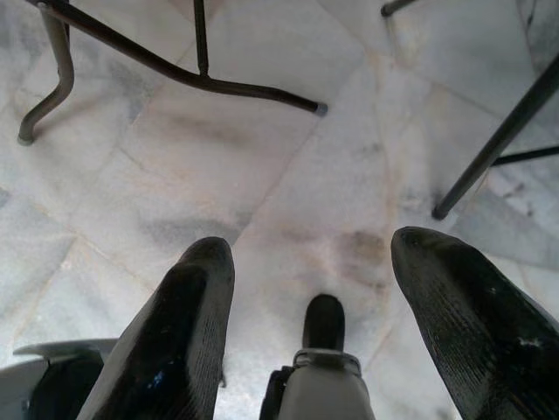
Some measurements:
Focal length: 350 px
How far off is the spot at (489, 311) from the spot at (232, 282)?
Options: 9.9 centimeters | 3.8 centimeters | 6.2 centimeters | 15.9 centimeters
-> 6.2 centimeters
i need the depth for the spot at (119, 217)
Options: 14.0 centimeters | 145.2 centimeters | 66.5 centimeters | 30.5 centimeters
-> 66.5 centimeters
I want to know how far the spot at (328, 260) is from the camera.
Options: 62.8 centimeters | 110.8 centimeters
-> 62.8 centimeters
